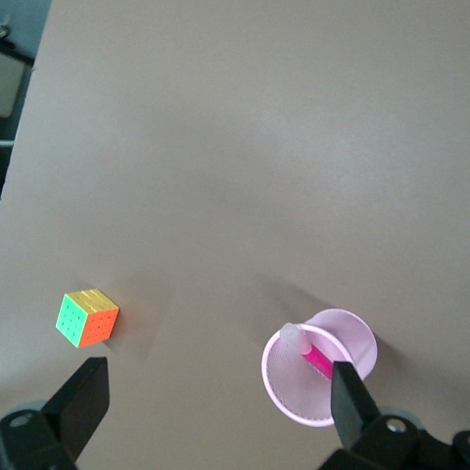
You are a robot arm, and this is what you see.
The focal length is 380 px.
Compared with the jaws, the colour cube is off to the left.
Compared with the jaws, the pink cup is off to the right.
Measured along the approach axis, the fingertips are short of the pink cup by 20.2 cm.
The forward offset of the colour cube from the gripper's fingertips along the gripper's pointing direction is 37.5 cm.
